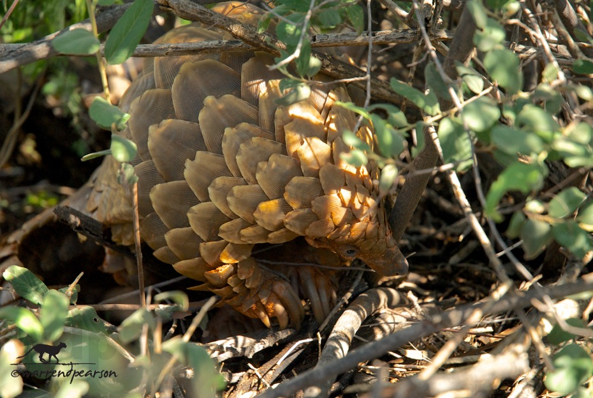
How far is the small oval leaf at pixel 76,43 from where the picture was taken? A rough figure will do. Write numbers in words.
=> sixty-four centimetres
What gripper opening do I need for the small oval leaf at pixel 76,43? A rough figure will do. Write numbers in words.
=> two centimetres
Not the length, the width: how wide is the green leaf at pixel 514,183? A rough figure will do. Write numbers in words.
=> two centimetres
camera to the green leaf at pixel 514,183 distance pls
A rough figure will do. Write numbers in words.
=> fifty-six centimetres
Actual length of the small oval leaf at pixel 76,43, please. A rough figure will do. Write numbers in words.
=> four centimetres
